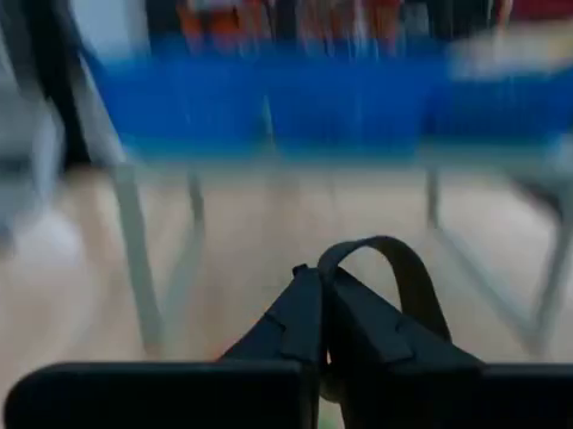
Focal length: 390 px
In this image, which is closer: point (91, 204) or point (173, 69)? Point (173, 69).
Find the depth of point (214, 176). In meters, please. 0.24 m.
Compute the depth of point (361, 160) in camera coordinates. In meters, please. 0.25 m.
